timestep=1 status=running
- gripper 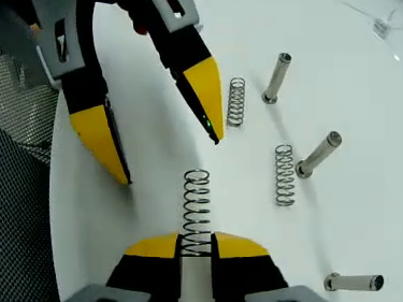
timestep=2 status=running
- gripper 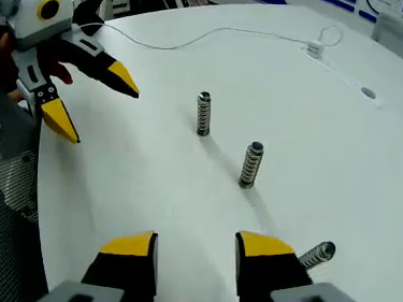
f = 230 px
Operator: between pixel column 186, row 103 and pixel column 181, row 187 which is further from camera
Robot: pixel column 186, row 103
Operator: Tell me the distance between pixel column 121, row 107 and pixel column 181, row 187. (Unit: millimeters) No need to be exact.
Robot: approx. 164 millimeters
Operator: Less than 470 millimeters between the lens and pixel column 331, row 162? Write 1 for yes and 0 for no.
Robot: 1
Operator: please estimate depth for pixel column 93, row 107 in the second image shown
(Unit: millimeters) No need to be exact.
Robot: approx. 317 millimeters
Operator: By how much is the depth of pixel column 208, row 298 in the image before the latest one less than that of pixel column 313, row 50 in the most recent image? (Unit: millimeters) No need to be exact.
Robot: 305 millimeters
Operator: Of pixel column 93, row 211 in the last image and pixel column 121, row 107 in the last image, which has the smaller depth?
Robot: pixel column 93, row 211 in the last image
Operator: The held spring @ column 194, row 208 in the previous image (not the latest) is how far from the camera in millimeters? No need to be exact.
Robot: approx. 173 millimeters
